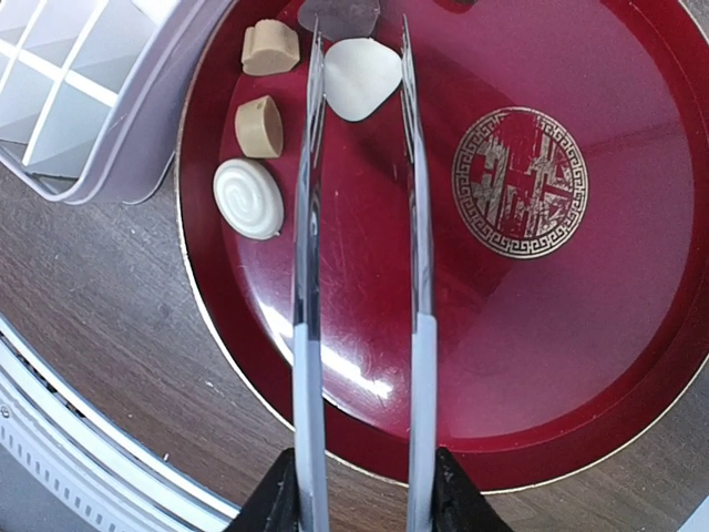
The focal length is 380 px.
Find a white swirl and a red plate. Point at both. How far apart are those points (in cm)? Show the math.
White swirl: pixel (247, 194), depth ≈ 14.8 cm
Red plate: pixel (565, 111), depth ≈ 15.2 cm
Difference across the image ≈ 15.2 cm
Depth difference = 15.2 - 14.8 = 0.4 cm
Straight-line distance = √(difference across the image² + depth difference²) = √(15.2² + 0.4²) = 15.2 cm
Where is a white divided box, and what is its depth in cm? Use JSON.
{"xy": [72, 54], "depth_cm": 10.7}
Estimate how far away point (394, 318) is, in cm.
16.9
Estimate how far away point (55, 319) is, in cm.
17.7
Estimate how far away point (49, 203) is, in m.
0.167
